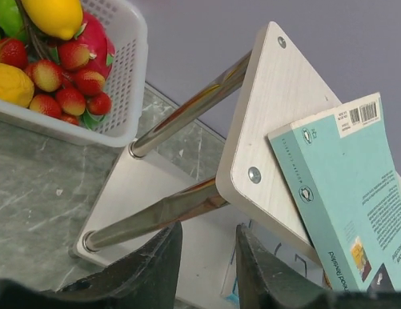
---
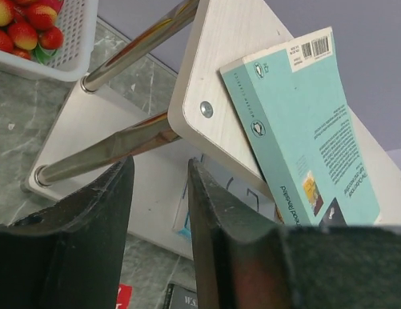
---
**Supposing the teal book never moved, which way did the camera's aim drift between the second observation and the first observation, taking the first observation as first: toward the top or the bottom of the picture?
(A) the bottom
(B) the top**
A

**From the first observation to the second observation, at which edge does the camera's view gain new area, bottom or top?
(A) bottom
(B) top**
A

